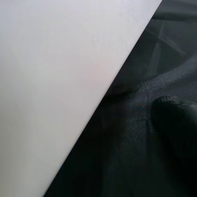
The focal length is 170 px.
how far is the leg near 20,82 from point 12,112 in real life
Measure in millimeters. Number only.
18
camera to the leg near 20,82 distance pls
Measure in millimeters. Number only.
95
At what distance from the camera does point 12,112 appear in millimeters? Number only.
89
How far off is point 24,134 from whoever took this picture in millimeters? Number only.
85
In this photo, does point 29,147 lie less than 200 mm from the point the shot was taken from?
yes
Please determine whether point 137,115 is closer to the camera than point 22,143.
no
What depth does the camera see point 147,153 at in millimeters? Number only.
92
